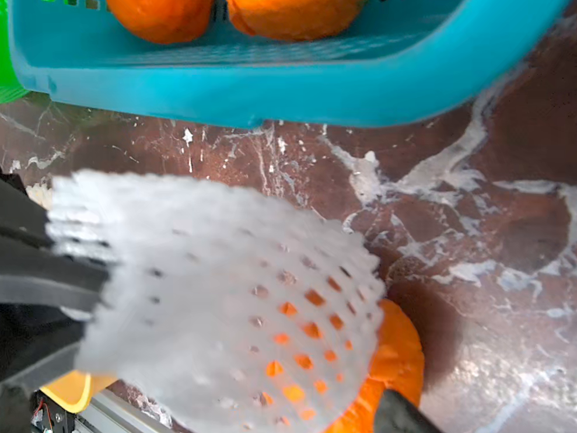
Q1. What is the Euclidean distance between pixel (421,417) and the orange at (395,374)?
A1. 8.5 cm

Q2. Find the depth of the orange at (395,374).
A2. 17.4 cm

Q3. What's the depth of pixel (490,0) in this frame?
A3. 7.6 cm

Q4. whats closer to the camera pixel (568,251) or pixel (421,417)
A4. pixel (421,417)

Q5. What is the distance between pixel (526,161) and pixel (490,0), measured point to point?
A5. 11.0 cm

Q6. Checking: how far is pixel (419,198) from pixel (333,75)?
A6. 11.2 cm

